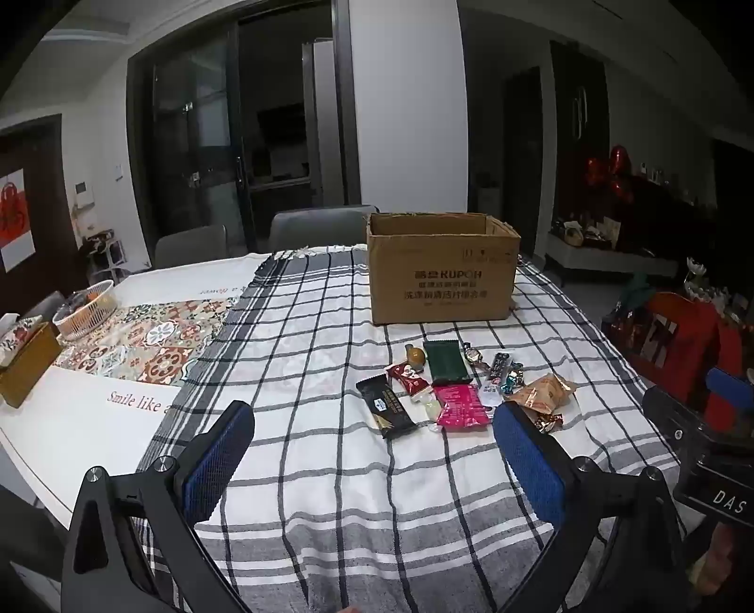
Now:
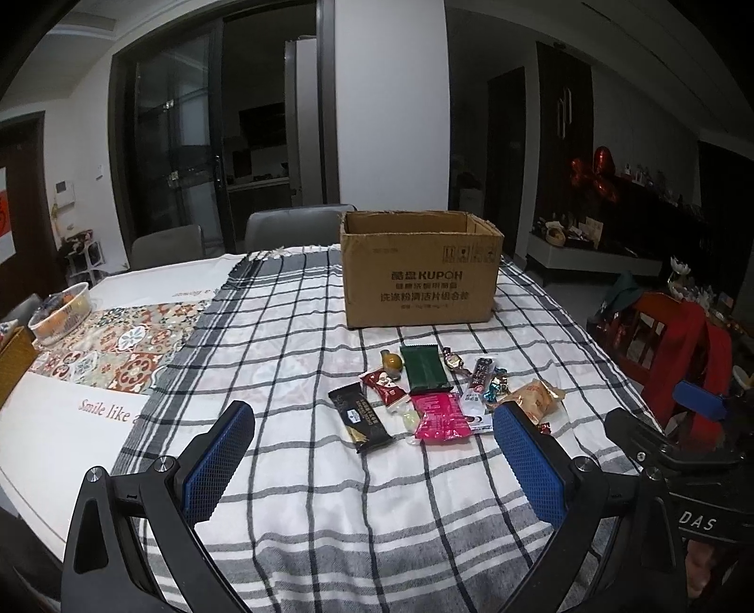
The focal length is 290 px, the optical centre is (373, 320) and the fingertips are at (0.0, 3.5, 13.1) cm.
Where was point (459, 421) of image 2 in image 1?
[478, 410]
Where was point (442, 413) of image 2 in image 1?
[462, 402]
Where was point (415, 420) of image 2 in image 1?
[437, 409]
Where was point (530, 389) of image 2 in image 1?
[544, 381]
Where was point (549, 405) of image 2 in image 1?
[562, 397]
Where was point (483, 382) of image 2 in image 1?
[501, 375]
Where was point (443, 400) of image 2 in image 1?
[463, 391]
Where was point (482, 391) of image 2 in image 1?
[500, 383]
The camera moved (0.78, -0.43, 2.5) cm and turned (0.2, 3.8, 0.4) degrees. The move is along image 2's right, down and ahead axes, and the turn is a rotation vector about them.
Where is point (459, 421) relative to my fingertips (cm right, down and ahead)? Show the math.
Same point in image 1: (478, 410)
Lens distortion: too large to triangulate
Depth ≈ 26.7 cm
Right of the camera ≈ 8.5 cm
Down from the camera ≈ 10.0 cm
Offset = (right, down, depth) − fingertips = (8.5, 10.0, 26.7) − (0.0, 3.5, 13.1) = (8.5, 6.5, 13.6) cm
Would the fingertips close on that exact spot? no
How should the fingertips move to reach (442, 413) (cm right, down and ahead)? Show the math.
Same point in image 1: (462, 402)
Lens distortion: small
Without the rotation = (462, 402) rotated by (-0.2, -3.8, -0.4) degrees = (442, 401)
Parallax in y = 401 − 413 = -12 px
Pixels from centre = 401 − 320 = 81 px
Depth = (focal length × move down − pixels from centre × move ahead) / parallax = (290 × (-0.43) − 81 × 2.5) / (-12) = (-124.7 − 202.5) / (-12) = -327.2 / (-12) = 27.3 cm
Right of the camera ≈ 6.8 cm
Down from the camera ≈ 9.2 cm
Offset = (right, down, depth) − fingertips = (6.8, 9.2, 27.3) − (0.0, 3.5, 13.1) = (6.8, 5.7, 14.2) cm
Would the fingertips close on that exact spot? no
